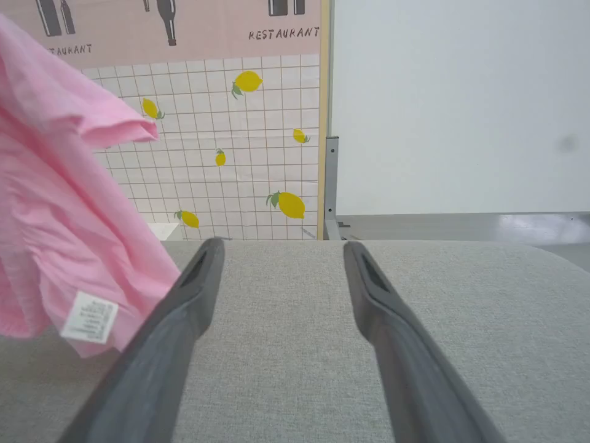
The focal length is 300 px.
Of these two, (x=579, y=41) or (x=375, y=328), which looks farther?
(x=579, y=41)

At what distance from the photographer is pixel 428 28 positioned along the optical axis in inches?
34.40

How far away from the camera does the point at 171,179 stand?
2.977ft

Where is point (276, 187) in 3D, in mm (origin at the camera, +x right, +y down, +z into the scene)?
(-56, -100, 911)

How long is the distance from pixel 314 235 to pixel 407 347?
90.1 centimetres

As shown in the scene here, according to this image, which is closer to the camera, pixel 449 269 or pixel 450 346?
pixel 450 346

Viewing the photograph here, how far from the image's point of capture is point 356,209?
1130mm

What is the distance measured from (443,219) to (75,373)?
116.4 centimetres

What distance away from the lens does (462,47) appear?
89.4 centimetres

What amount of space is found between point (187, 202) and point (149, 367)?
3.078 feet

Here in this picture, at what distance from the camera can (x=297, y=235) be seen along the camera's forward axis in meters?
0.97

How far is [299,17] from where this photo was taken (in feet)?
2.36

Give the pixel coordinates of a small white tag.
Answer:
(91, 317)

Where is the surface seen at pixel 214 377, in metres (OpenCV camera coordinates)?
(-0.063, 0.123, 0.234)

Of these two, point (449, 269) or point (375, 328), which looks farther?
point (449, 269)

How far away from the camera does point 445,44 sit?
35.09 inches

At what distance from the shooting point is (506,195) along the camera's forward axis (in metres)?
1.09

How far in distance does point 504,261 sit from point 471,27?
2.623ft
